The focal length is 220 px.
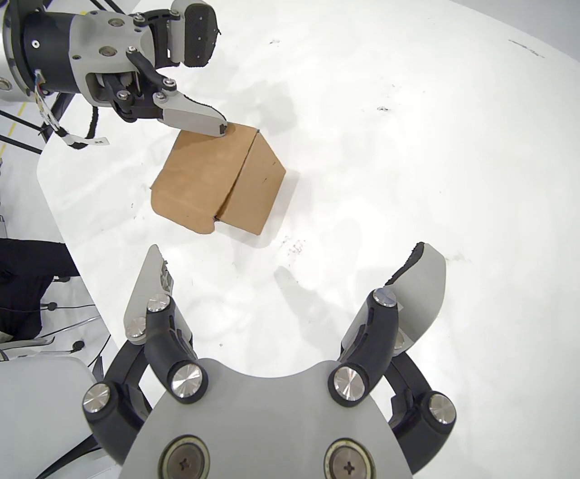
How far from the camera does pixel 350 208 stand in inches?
8.49

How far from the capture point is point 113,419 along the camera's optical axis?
62 millimetres

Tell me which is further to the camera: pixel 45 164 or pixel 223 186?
pixel 45 164

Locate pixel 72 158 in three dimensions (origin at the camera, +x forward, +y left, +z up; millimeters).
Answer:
(415, 386, 149)

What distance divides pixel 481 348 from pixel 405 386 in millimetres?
163

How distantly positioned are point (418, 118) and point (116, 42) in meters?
0.263

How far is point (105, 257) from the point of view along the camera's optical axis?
0.339 metres

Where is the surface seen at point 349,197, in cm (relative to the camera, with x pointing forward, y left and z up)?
(21.7, -7.7, 3.8)

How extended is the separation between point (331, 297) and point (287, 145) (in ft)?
0.570

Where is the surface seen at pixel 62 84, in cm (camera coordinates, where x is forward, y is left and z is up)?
(15.1, 15.4, 11.2)

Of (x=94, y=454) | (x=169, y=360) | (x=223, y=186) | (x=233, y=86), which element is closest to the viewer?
(x=169, y=360)

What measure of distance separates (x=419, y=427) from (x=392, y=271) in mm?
154

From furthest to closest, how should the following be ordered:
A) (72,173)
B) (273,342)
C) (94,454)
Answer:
(72,173), (94,454), (273,342)

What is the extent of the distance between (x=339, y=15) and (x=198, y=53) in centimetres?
17.9

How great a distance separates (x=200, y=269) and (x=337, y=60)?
297mm

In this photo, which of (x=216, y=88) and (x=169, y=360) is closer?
(x=169, y=360)

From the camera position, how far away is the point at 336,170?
0.225 meters

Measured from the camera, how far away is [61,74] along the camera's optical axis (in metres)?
0.146

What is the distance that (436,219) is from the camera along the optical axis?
18.5 centimetres

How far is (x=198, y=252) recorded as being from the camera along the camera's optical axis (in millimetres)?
276

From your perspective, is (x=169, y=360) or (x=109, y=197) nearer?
(x=169, y=360)

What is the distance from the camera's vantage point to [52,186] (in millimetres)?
431

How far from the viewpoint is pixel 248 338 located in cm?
23.8
